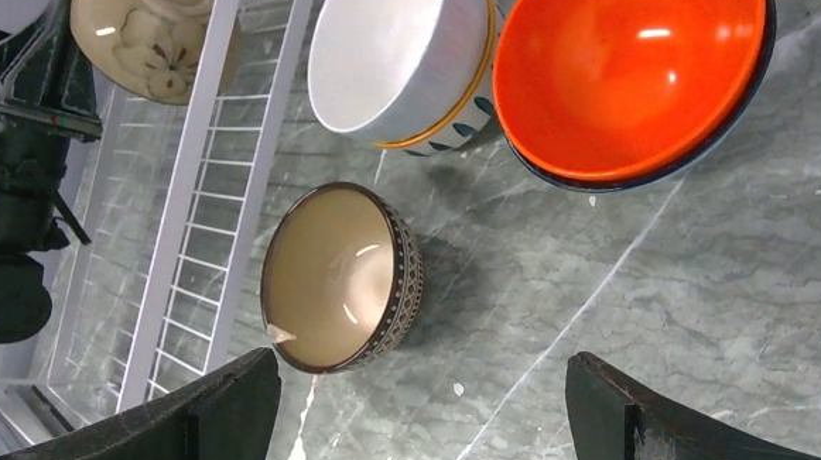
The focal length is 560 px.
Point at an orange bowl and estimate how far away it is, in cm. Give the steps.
Pixel: (625, 59)
Endpoints: (495, 69), (752, 69)
Size in pixels = 752 − 495 = 257 px
Physical size ≈ 11.0 cm
Distance from the camera = focal length × physical size ÷ size in pixels = 560 × 11.0 ÷ 257 = 24.0 cm
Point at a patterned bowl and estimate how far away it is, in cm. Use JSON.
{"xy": [142, 10], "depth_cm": 34.4}
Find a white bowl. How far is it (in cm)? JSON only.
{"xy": [399, 38], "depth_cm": 29.9}
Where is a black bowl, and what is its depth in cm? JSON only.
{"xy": [769, 34], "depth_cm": 20.0}
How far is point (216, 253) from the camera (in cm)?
49.3
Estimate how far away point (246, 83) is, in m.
0.505
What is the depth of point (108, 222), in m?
0.629
